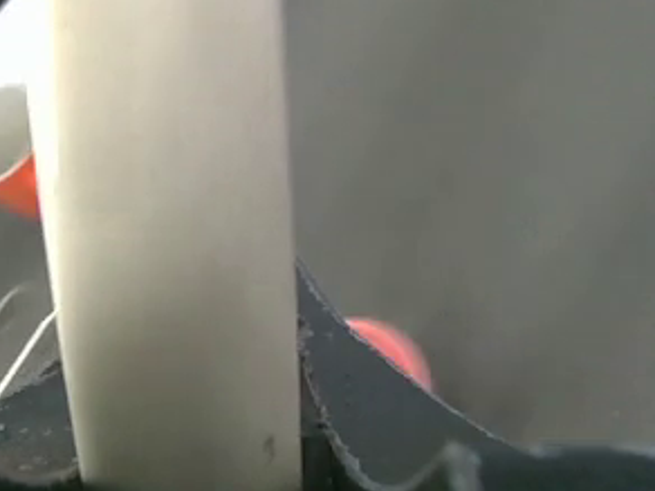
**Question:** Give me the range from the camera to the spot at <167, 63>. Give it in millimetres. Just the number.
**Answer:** 62

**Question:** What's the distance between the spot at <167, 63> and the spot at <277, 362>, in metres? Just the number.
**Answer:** 0.026

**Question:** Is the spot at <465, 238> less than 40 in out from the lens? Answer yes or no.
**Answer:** yes

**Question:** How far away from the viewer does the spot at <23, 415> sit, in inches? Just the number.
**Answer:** 3.2

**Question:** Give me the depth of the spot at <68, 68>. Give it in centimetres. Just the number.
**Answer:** 6.2

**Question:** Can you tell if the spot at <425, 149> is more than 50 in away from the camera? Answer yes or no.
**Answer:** no

